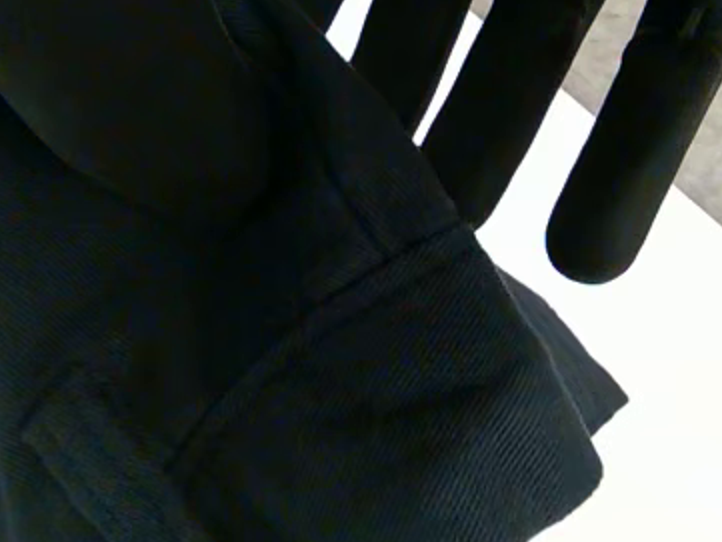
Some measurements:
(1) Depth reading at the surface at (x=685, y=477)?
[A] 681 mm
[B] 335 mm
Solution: B
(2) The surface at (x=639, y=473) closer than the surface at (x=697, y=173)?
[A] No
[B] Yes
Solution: B
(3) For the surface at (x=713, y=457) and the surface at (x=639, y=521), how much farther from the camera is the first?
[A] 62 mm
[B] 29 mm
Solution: A
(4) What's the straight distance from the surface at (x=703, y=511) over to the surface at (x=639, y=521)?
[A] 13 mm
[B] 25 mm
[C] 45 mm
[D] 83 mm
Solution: C
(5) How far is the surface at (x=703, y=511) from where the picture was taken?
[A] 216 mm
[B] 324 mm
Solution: B
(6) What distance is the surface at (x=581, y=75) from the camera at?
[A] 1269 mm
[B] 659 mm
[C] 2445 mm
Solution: B
